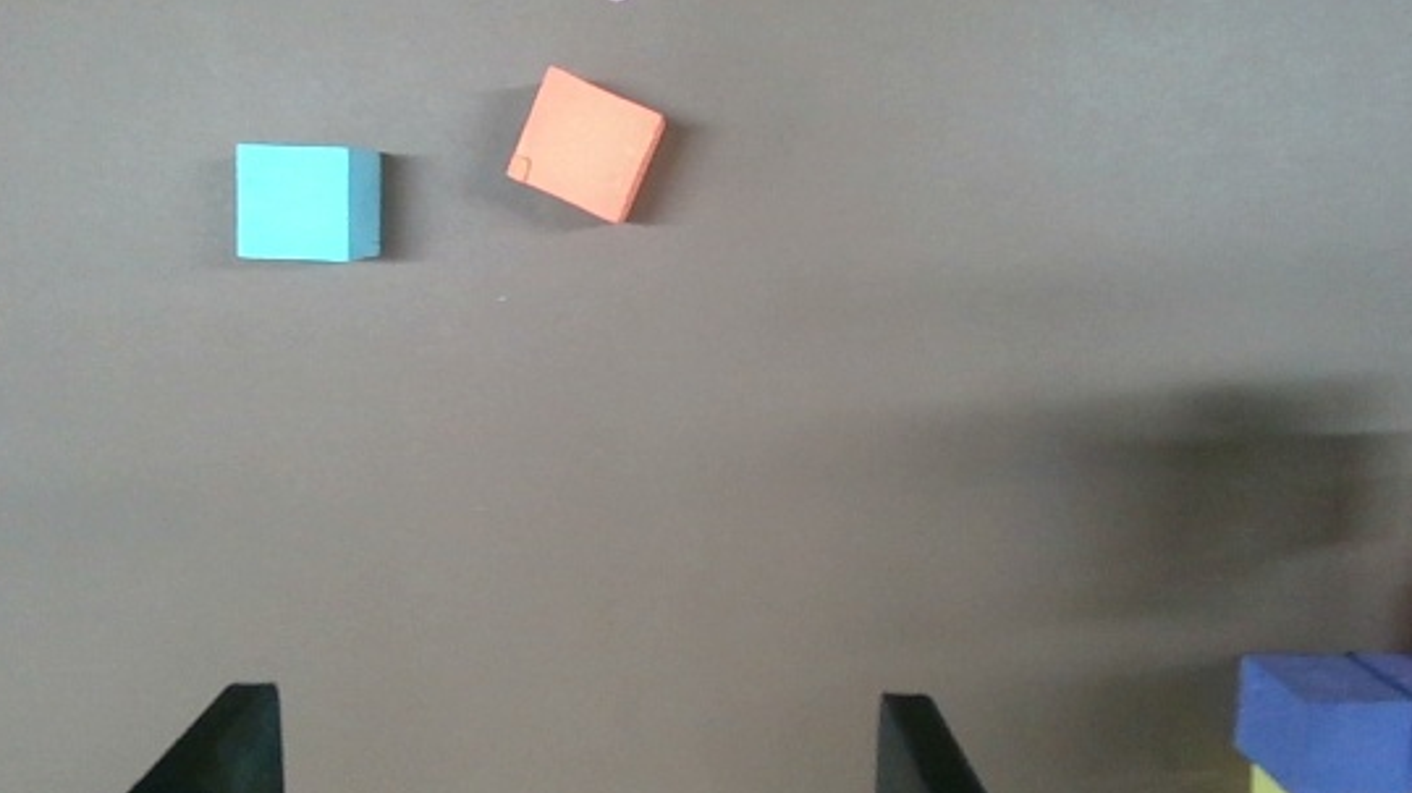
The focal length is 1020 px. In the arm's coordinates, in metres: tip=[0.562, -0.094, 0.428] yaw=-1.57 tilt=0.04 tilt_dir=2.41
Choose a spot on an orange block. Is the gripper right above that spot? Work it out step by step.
Orange block: pixel (588, 140)
Where the gripper would land: (648, 380)
Error right in the image ≈ -0.026 m
Error up in the image ≈ 0.133 m
Image right, in the arm's axes = (cos(yaw), sin(yaw)) = (cos(-1.57), sin(-1.57)) = (0.001, -1.000)
Image up, in the arm's axes = (-sin(yaw), cos(yaw)) = (1.000, 0.001)
Move = error right × image right + error up × image up = -0.026 × (0.001, -1.000) + 0.133 × (1.000, 0.001) = (0.133, 0.026) m
Target = tip + move = (0.562, -0.094) + (0.133, 0.026) = (0.695, -0.068) m
Length of the move = √(0.133² + 0.026²) = 0.136 m
Lined up (within 0.02 m)? 0.136 ≥ 0.02, so no
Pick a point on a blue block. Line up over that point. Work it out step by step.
Blue block: pixel (307, 200)
Where the gripper would land: (648, 380)
Error right in the image ≈ -0.172 m
Error up in the image ≈ 0.106 m
Image right, in the arm's axes = (cos(yaw), sin(yaw)) = (cos(-1.57), sin(-1.57)) = (0.001, -1.000)
Image up, in the arm's axes = (-sin(yaw), cos(yaw)) = (1.000, 0.001)
Move = error right × image right + error up × image up = -0.172 × (0.001, -1.000) + 0.106 × (1.000, 0.001) = (0.106, 0.172) m
Target = tip + move = (0.562, -0.094) + (0.106, 0.172) = (0.668, 0.078) m
Length of the move = √(0.106² + 0.172²) = 0.202 m
Already lined up (within 0.02 m)? 0.202 ≥ 0.02, so no
